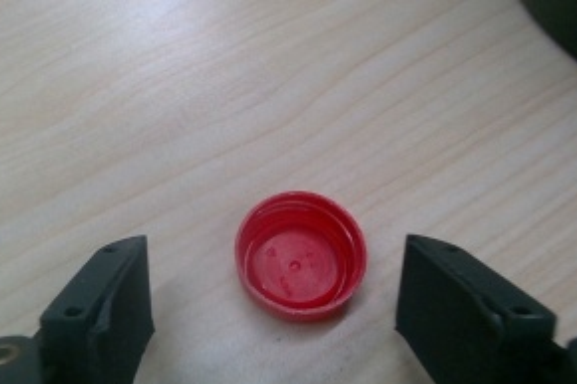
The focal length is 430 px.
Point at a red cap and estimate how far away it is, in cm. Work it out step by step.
Pixel: (301, 253)
Edges: (245, 218), (352, 290)
Size in the image = sqrt((352 - 245)^2 + (290 - 218)^2) = 129 px
True size: about 3.3 cm
Distance from the camera = focal length * true size / size in the image = 430 * 3.3 / 129 = 11.0 cm
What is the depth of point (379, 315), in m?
0.11
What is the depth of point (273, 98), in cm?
14.5
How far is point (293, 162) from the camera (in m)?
0.13
